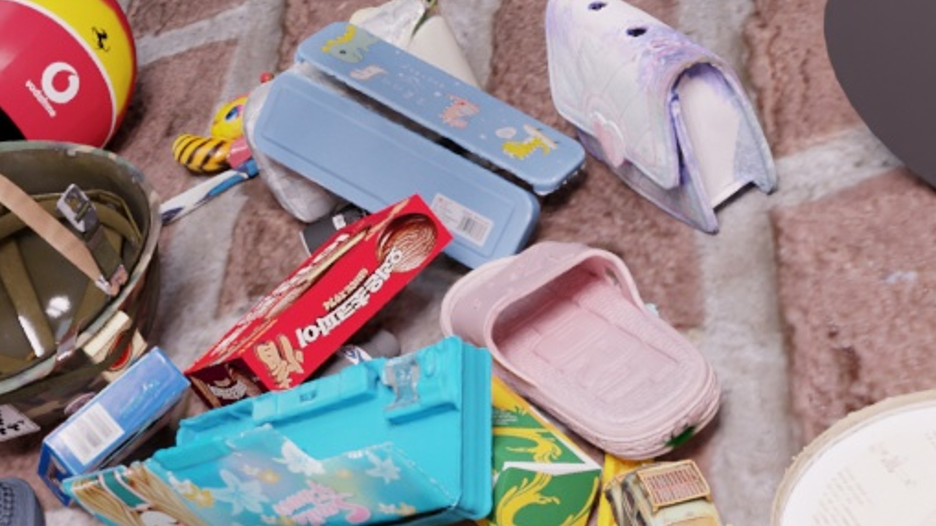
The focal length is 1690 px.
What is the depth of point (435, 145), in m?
1.09
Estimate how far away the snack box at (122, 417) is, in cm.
103.5
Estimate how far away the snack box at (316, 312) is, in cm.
106.1
